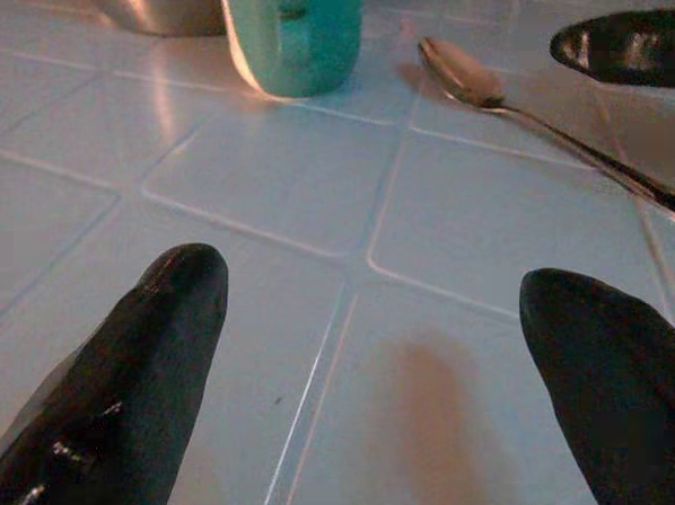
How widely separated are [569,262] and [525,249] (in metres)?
0.01

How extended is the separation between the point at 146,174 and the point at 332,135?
0.295 ft

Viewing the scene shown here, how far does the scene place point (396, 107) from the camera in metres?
0.25

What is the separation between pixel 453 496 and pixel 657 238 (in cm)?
12.7

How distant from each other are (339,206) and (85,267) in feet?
0.32

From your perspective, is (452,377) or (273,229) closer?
(452,377)

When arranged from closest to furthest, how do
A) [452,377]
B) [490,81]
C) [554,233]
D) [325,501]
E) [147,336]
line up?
[147,336] < [325,501] < [452,377] < [554,233] < [490,81]

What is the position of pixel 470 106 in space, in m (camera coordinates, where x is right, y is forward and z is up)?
(0.072, 0.248, 0.080)

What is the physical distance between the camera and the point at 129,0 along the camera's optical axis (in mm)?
327

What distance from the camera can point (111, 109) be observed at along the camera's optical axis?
0.850ft

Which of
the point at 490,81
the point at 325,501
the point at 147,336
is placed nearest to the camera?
the point at 147,336

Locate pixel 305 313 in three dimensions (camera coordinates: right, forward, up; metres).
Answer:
(-0.010, 0.144, -0.019)

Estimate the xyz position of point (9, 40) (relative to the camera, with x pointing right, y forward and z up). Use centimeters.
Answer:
(-26.5, 36.6, 17.2)

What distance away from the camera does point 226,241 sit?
0.17m

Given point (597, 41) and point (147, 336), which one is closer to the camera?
point (147, 336)

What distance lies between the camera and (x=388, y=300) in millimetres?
148

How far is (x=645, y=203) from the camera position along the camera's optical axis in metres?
0.18

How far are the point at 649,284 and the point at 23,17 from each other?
1.721 feet

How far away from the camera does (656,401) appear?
0.06 meters

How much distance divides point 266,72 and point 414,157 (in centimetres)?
9.5

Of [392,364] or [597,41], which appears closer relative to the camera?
[392,364]

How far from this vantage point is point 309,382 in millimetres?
126

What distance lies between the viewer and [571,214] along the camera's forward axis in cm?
17.7
